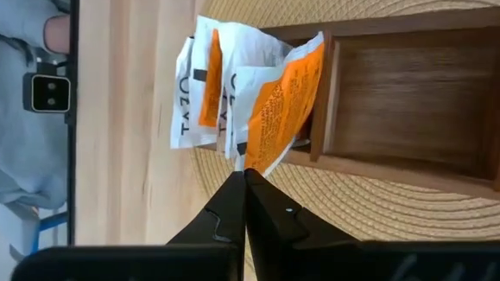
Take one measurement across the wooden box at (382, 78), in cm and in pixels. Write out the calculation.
Physical span ≈ 8.5 cm
Endpoints: (382, 18), (382, 179)
Apparent span = 179 − 18 = 161 px
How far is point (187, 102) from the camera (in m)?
0.159
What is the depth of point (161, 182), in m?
0.292
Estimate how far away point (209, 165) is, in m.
0.256
